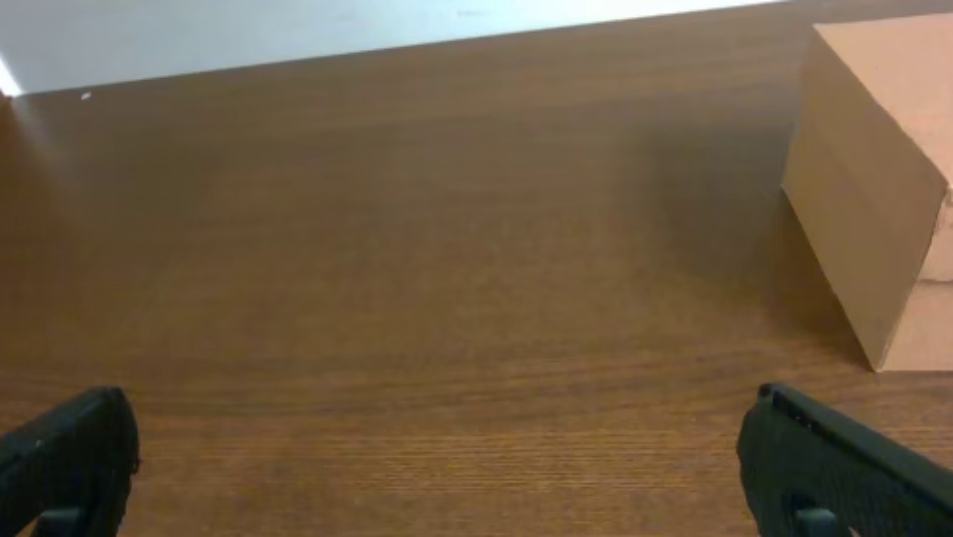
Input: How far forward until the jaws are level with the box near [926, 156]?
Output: Approx. 5 in
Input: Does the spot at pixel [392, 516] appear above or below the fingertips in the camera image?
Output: Below
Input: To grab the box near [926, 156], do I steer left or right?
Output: Right
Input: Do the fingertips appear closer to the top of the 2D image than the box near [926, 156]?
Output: No
